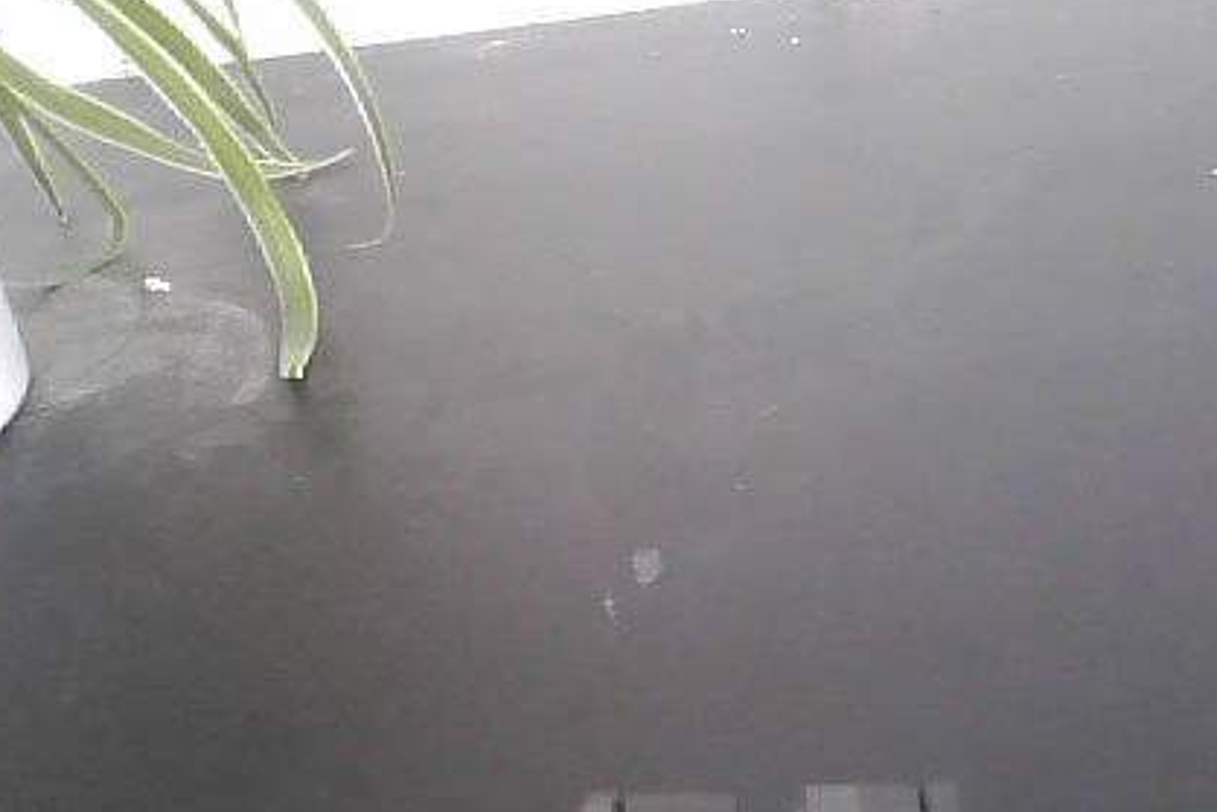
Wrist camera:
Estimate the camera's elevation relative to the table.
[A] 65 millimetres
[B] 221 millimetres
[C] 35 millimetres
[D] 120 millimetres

[B] 221 millimetres

